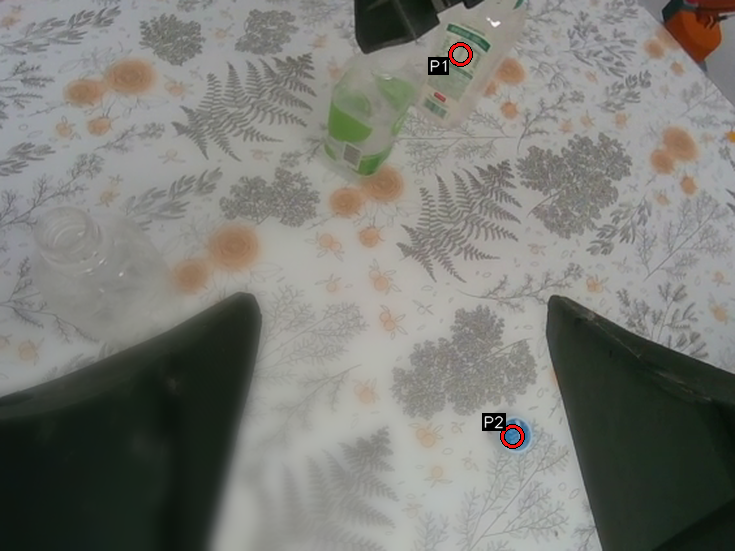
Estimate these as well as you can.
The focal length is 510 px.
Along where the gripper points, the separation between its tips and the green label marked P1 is 32.4 centimetres.
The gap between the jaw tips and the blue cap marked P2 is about 30.5 centimetres.
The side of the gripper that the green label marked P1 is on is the right.
